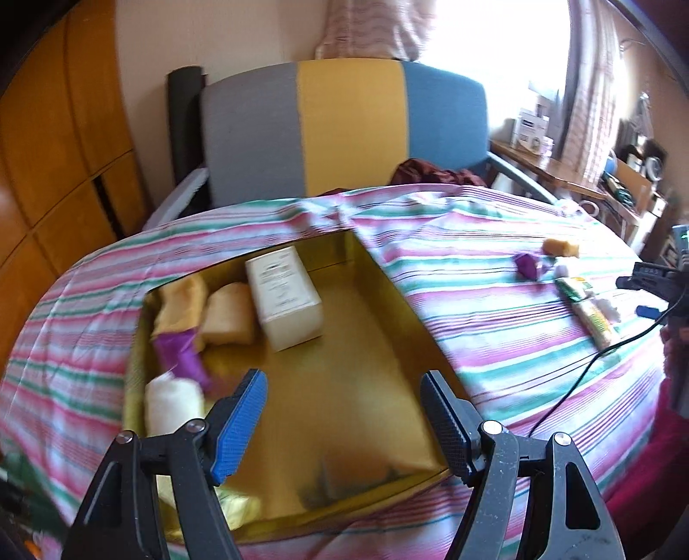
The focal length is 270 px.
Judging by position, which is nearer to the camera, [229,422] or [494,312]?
[229,422]

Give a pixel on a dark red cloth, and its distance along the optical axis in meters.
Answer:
(430, 172), 0.642 meters

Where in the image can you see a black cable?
(594,359)

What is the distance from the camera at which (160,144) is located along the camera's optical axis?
2.878 feet

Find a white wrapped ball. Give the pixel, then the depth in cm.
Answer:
[172, 401], 17.5 cm

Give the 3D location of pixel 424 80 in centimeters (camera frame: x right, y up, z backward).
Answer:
(30.1, 80.8, -68.3)

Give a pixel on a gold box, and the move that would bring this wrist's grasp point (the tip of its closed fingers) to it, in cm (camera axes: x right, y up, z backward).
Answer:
[387,310], offset (4.8, 2.5, -14.8)

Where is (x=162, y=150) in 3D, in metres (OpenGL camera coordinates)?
(-0.867, 0.726, -0.904)

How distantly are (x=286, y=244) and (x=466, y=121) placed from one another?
0.96 meters

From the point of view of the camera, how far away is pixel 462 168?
881 millimetres

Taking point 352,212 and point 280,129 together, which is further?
point 280,129

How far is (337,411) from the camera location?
0.716 ft

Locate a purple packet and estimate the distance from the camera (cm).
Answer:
(181, 353), 21.0 cm

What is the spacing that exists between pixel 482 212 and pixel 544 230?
172mm

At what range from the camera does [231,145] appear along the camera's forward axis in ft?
2.54

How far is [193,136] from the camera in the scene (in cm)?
76.5

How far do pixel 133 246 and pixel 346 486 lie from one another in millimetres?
578

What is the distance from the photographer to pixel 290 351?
0.858 feet

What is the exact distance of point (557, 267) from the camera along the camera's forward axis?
0.32m

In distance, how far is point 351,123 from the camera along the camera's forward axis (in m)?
0.77

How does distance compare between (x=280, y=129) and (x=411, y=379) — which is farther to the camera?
(x=280, y=129)

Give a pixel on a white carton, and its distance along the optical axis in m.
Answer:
(284,297), 0.243 m

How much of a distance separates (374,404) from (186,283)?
235 mm
